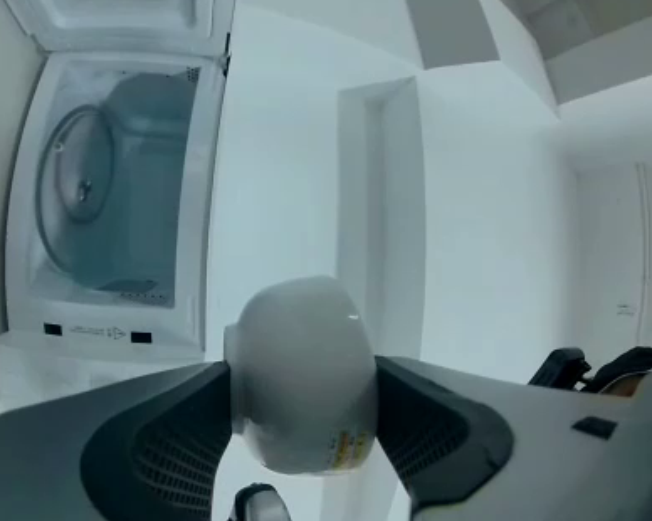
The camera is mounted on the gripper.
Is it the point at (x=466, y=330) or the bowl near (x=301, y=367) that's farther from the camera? point at (x=466, y=330)
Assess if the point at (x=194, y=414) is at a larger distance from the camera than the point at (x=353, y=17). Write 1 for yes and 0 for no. 0
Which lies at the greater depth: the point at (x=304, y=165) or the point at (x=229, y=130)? point at (x=304, y=165)
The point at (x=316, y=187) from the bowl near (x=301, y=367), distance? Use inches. 22.1
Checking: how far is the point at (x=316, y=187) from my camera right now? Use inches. 23.6
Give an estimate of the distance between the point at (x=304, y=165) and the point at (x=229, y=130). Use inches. 7.7
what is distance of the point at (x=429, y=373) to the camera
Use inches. 3.0
